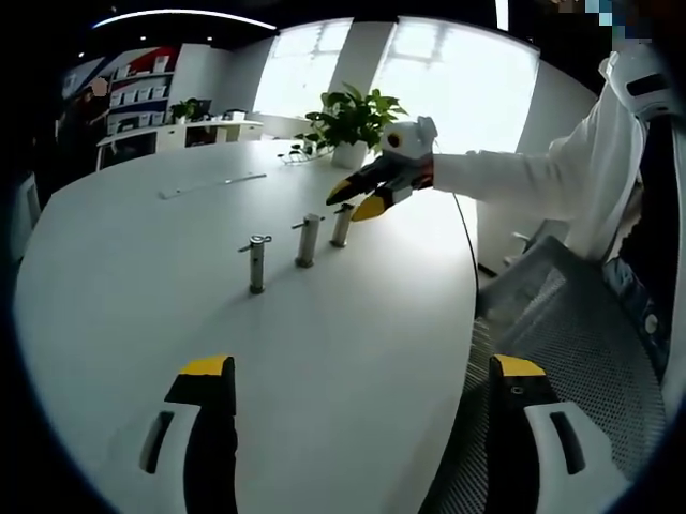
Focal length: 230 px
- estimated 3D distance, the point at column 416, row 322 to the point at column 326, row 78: 352 cm
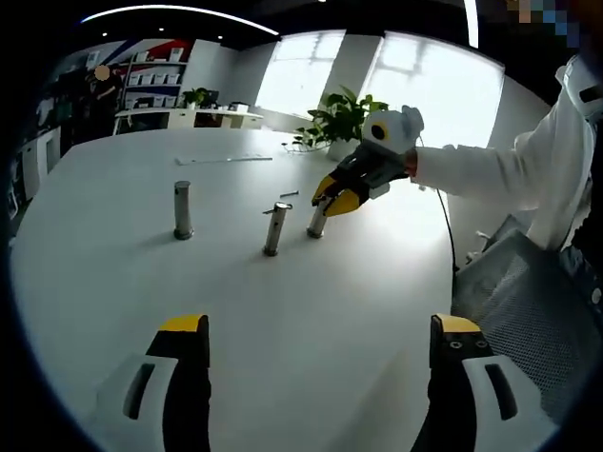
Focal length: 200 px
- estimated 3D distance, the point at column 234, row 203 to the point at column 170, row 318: 22 cm
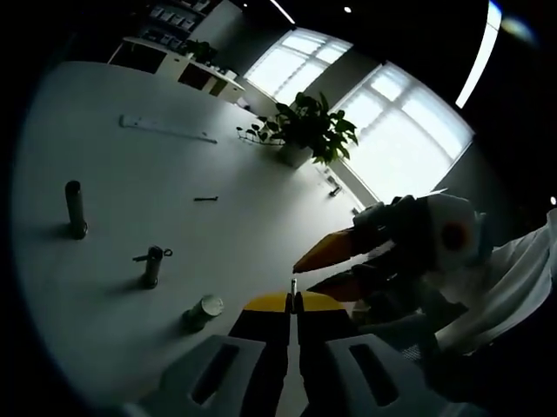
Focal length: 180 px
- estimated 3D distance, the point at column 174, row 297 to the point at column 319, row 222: 50 cm
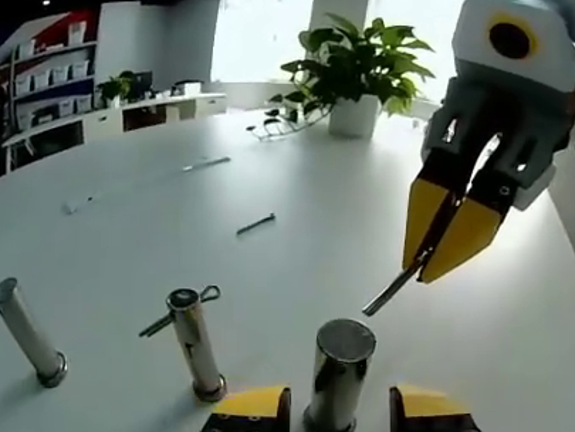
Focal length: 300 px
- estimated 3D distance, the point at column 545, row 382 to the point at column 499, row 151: 16 cm
